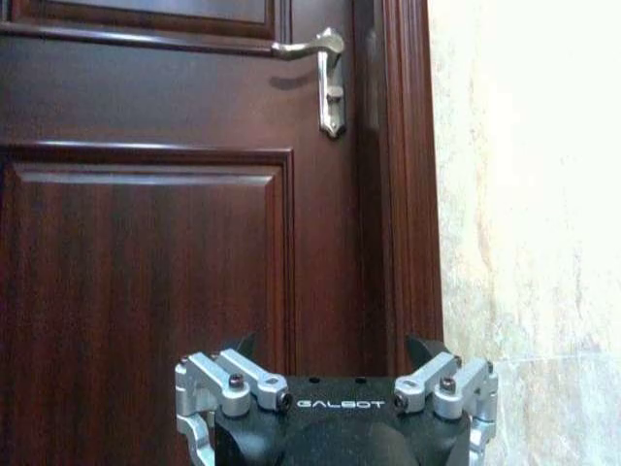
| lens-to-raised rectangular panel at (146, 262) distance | 476mm |
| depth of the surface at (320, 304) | 516mm |
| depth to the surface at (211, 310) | 489mm |
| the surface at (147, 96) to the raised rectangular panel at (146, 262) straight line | 195mm |
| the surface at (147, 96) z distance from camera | 491mm |
